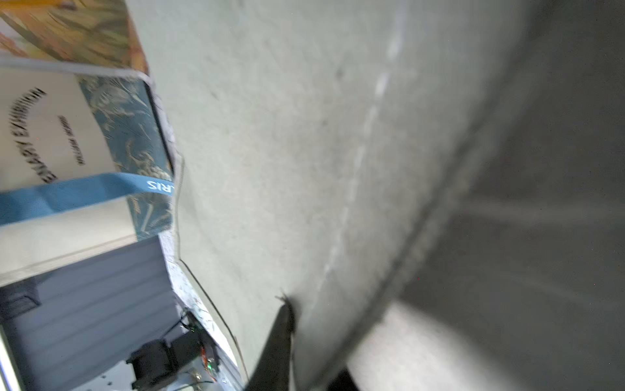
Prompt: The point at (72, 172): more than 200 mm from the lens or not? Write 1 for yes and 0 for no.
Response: 1

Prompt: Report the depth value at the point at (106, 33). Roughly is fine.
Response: 312 mm

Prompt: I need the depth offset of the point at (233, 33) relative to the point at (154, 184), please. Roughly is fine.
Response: -298 mm

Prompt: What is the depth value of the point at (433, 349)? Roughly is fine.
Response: 79 mm

